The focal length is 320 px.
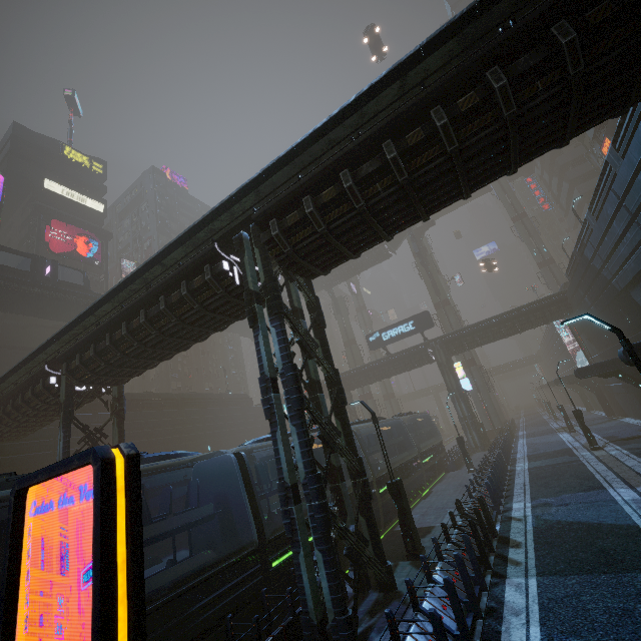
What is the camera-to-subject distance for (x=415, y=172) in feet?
28.2

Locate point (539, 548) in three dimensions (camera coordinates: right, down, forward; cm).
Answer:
(653, 680, 957)

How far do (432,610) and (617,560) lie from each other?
19.8 feet

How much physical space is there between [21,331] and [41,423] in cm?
2159

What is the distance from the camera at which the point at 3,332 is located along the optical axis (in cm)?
3434

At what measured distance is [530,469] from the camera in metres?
19.6

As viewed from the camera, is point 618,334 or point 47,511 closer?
point 47,511

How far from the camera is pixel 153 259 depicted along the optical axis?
472 inches

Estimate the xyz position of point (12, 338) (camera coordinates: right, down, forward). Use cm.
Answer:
(-3342, 190, 3478)

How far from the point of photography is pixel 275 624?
8781mm

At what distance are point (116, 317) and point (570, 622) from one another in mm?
16952

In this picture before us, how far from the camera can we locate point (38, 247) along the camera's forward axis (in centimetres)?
3909

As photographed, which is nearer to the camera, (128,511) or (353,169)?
(128,511)

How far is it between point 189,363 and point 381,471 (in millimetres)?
43324

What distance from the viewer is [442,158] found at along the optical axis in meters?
8.30

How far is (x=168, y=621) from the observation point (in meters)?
6.62

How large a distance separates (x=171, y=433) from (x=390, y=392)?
123 ft

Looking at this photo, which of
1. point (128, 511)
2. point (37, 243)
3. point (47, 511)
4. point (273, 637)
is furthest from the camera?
point (37, 243)

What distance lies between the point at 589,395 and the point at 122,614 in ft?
181

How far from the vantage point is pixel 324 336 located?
1205 centimetres

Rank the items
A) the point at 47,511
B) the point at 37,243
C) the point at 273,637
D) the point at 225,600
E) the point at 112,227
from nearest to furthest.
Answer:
the point at 47,511 → the point at 273,637 → the point at 225,600 → the point at 37,243 → the point at 112,227

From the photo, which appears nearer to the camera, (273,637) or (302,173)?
(273,637)

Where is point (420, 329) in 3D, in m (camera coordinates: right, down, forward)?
(10.80, 0.92, 34.72)
